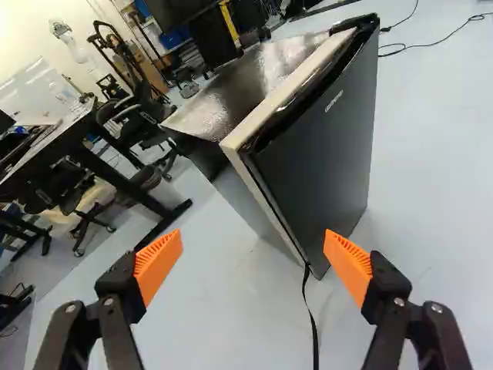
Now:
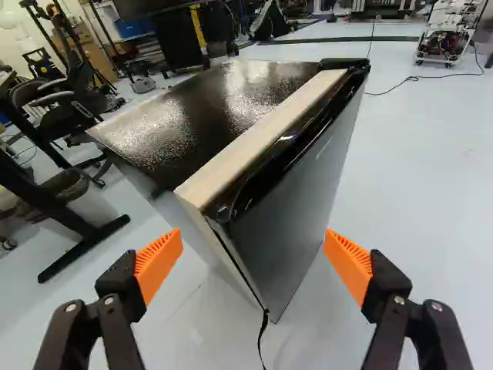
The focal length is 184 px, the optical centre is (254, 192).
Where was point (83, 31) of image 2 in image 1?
[136, 52]
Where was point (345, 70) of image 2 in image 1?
[354, 29]
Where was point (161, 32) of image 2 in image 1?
[197, 36]
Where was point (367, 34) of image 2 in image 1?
out of view
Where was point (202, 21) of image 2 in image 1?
[233, 14]
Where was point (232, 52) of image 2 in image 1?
[264, 36]
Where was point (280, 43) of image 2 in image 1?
[312, 14]
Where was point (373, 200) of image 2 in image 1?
[427, 162]
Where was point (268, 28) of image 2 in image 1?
[299, 2]
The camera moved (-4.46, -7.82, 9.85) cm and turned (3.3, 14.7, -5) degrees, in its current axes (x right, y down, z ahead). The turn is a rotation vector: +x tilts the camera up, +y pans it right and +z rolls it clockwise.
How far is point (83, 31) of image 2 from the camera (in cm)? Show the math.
Same point in image 1: (136, 52)
Lens distortion: too large to triangulate
Estimated depth: about 299.2 cm
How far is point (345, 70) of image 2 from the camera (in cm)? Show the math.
Same point in image 1: (354, 29)
Lens distortion: too large to triangulate
Estimated depth: about 38.2 cm
